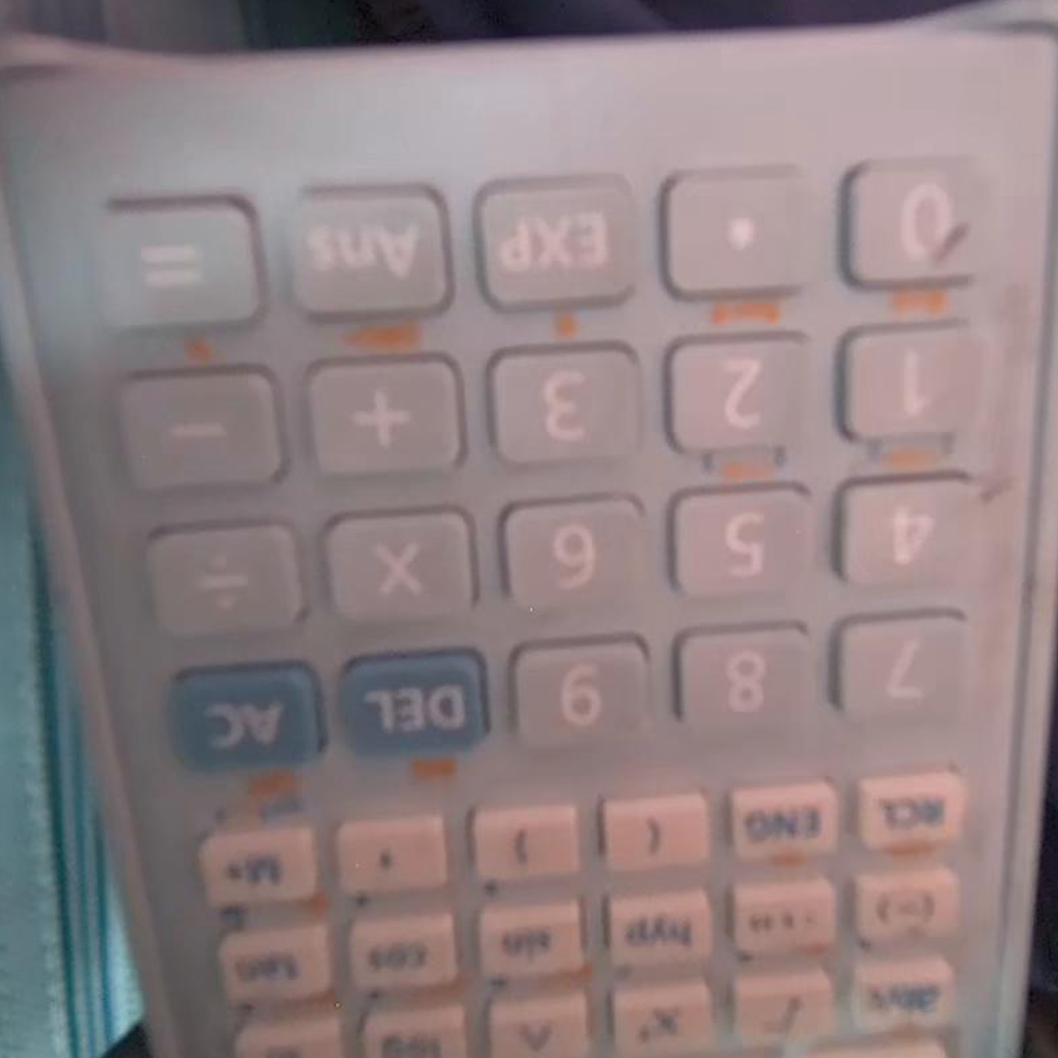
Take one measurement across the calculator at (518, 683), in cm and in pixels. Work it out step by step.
Physical span: about 7.4 cm
Edge pixels: (80, 703), (1051, 660)
Span in pixels = sqrt((1051 - 80)^2 + (703 - 660)^2) = 972 px
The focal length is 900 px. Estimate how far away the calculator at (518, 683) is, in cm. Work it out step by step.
Depth = focal length * physical span / span in pixels = 900 * 7.4 / 972 = 6.9 cm
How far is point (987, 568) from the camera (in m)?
0.069
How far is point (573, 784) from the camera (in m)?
0.071
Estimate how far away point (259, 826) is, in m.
0.069
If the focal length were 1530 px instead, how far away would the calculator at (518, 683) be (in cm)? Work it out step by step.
Depth = focal length * physical span / span in pixels = 1530 * 7.4 / 972 = 11.6 cm
